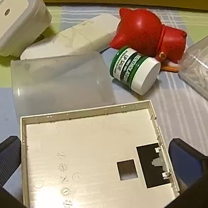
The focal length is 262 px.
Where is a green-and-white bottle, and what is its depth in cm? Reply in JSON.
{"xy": [133, 69], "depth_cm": 20.2}
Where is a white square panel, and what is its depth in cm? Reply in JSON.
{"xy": [95, 153], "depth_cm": 15.0}
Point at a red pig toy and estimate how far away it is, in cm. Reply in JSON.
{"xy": [144, 31], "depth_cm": 22.3}
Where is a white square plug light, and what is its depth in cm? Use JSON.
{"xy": [14, 20], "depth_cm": 21.7}
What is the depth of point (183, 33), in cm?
22.6
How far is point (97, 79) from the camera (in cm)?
21.0
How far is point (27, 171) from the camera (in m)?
0.143
